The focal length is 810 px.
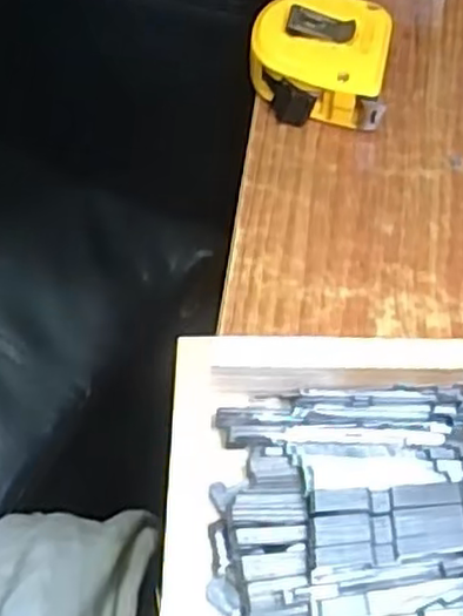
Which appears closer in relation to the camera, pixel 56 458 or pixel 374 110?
pixel 374 110

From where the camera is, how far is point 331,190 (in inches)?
14.63

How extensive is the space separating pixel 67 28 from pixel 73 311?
0.924ft

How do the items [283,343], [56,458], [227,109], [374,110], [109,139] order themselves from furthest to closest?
[109,139] > [227,109] > [56,458] > [374,110] > [283,343]

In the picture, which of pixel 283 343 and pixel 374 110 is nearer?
pixel 283 343

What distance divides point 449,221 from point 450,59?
0.369 feet

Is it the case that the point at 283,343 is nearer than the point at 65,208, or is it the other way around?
the point at 283,343

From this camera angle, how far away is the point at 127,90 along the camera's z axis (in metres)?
0.84

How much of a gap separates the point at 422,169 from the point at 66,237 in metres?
0.50

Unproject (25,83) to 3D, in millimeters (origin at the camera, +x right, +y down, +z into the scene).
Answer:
(-222, -243, 882)

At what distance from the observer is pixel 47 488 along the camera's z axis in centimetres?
68.8

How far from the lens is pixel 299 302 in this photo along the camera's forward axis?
0.34m

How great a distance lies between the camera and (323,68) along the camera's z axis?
37.8 cm

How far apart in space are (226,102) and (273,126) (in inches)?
17.09

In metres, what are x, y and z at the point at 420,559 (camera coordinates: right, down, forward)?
(0.059, 0.078, 0.256)

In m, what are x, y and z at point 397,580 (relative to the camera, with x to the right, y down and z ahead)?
(0.052, 0.084, 0.254)

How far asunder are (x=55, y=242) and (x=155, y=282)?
11.3 centimetres

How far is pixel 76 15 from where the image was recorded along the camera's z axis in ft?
2.56

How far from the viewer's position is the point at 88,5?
0.77 m

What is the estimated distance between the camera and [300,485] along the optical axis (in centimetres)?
27.7

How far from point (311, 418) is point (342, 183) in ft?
0.43

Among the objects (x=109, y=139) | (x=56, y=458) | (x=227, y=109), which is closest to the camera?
(x=56, y=458)

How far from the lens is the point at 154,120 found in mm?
864
